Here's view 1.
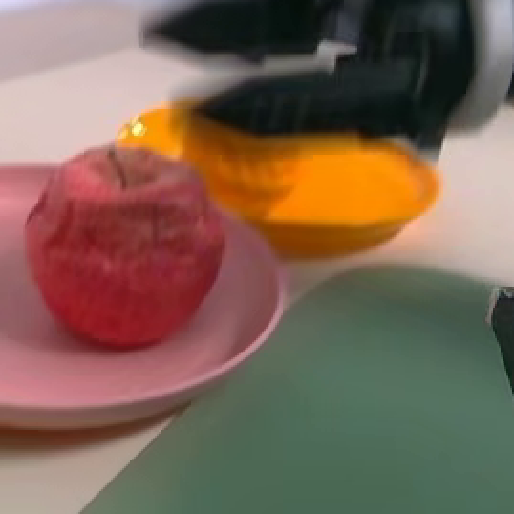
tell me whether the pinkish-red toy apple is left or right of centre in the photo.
left

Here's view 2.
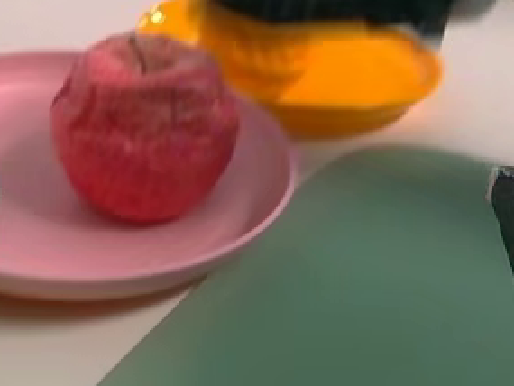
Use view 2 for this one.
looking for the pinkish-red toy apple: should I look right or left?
left

